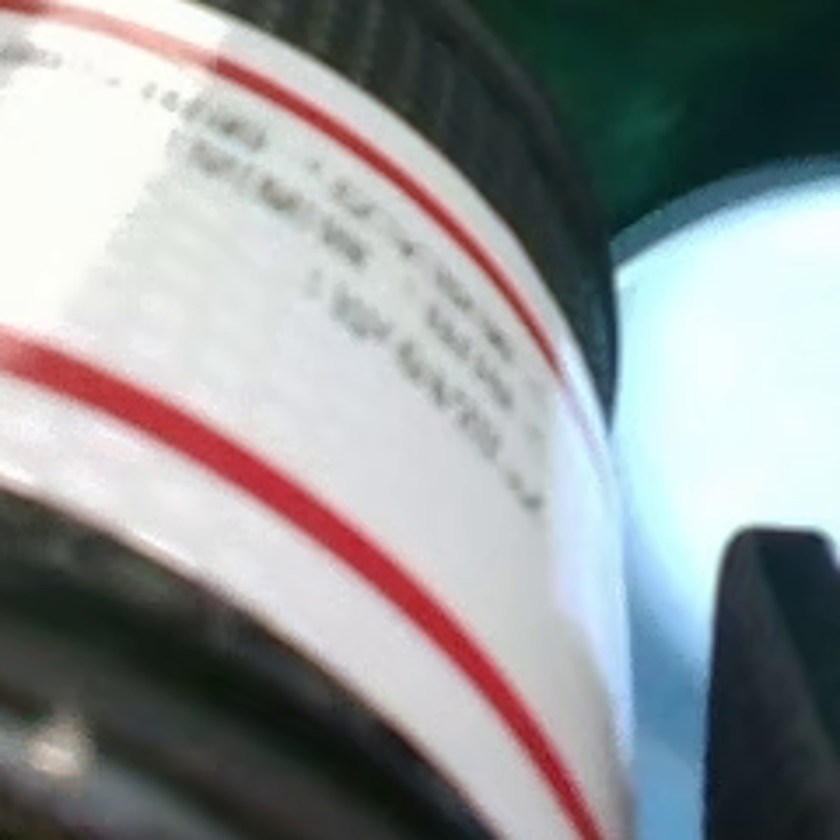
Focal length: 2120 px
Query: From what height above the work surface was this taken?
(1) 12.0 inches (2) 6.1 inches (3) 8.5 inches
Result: 1
